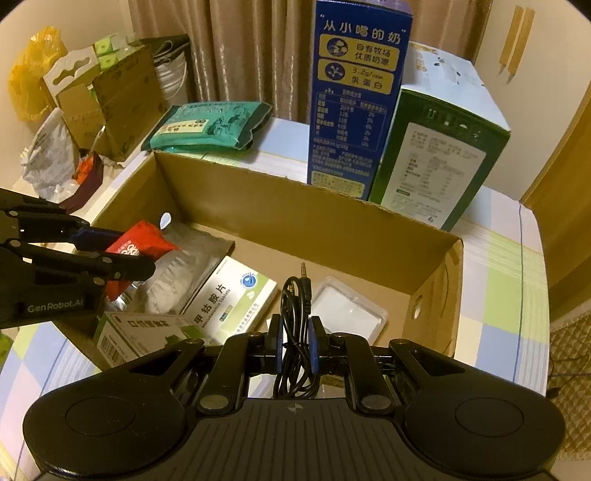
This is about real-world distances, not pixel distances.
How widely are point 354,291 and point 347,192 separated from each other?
14.1 centimetres

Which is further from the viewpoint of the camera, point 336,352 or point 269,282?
point 269,282

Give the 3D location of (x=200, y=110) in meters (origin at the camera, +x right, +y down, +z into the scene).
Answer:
(-0.181, -0.275, 0.452)

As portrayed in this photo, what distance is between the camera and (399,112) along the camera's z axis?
237mm

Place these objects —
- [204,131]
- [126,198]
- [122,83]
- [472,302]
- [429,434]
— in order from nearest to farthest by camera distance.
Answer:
[429,434] < [126,198] < [472,302] < [204,131] < [122,83]

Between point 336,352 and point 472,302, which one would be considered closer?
point 336,352

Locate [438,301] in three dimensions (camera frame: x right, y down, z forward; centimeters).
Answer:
(12.1, 3.9, 21.0)

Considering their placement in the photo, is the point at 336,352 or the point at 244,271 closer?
the point at 336,352

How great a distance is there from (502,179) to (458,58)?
0.317m

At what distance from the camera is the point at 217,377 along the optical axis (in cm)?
6.6

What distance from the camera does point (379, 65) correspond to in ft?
0.686

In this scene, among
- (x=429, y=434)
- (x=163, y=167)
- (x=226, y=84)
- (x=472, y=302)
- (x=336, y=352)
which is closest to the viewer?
(x=429, y=434)

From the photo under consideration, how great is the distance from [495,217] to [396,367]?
1.506ft

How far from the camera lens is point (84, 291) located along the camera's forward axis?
4.33 inches

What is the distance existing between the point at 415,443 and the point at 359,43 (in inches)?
11.13

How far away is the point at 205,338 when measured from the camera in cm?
25.5

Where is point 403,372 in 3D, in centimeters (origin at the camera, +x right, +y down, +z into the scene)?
(3.2, 3.4, 7.2)

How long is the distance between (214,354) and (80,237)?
0.485 ft

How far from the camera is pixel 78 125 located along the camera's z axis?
2.476ft

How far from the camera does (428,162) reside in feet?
0.887

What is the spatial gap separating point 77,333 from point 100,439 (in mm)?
212

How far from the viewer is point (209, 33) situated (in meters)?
1.001

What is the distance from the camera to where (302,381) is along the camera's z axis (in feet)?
0.383
